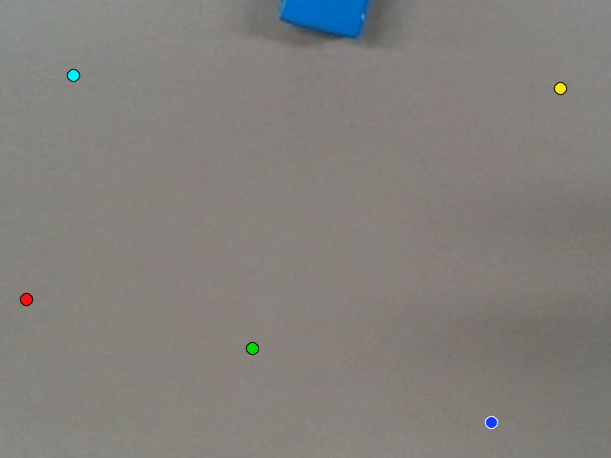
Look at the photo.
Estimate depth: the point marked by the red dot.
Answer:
60.2 centimeters
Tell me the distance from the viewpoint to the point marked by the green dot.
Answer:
60.8 centimeters
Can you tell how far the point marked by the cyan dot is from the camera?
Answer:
55.4 centimeters
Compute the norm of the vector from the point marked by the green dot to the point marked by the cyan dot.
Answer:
23.0 centimeters
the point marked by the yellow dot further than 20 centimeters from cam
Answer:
yes
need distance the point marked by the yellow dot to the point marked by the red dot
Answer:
40.5 centimeters
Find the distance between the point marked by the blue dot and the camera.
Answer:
62.2 centimeters
